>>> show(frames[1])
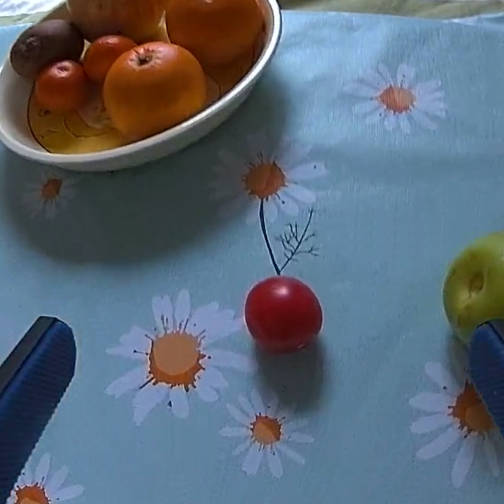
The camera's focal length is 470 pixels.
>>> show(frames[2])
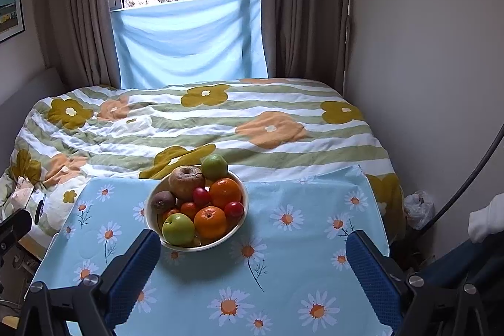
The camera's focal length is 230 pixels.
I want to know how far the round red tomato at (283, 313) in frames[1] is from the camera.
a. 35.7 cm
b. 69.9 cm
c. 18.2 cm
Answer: c. 18.2 cm
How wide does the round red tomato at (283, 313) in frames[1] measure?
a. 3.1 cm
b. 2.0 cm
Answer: a. 3.1 cm
